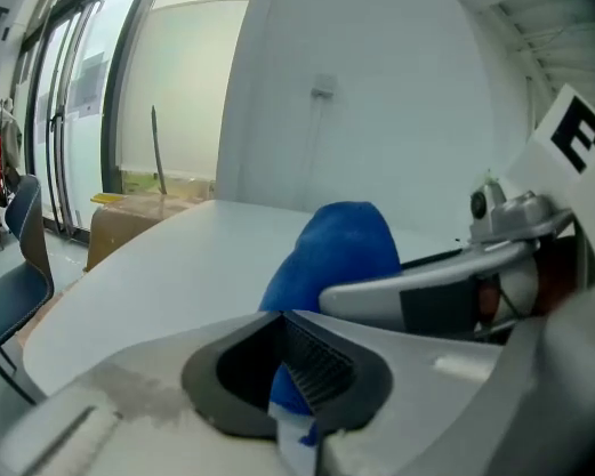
Let me know the depth of the surface at (142, 94). Tell me briefly.
Approximately 62.5cm.
Is the surface at (187, 307) at a shallower depth than the surface at (302, 319)?
No.
Kindly provide the distance between the surface at (122, 233) and the surface at (150, 178). Tell me briefly.
I'd say 75.8cm.
Any idea how far the surface at (142, 94) is from the surface at (255, 70)? Tell me briefly.
approx 90.1cm
Give me the range from the camera to the surface at (251, 323). Tell me briefly.
8.5cm from the camera.
How distant is the surface at (251, 323) from the surface at (187, 307)? Tell me briefly.
That's roughly 12.3cm.
Compare the depth of the surface at (150, 178) and the surface at (122, 233). Which is farther? Tell me briefly.
The surface at (150, 178) lies farther out.
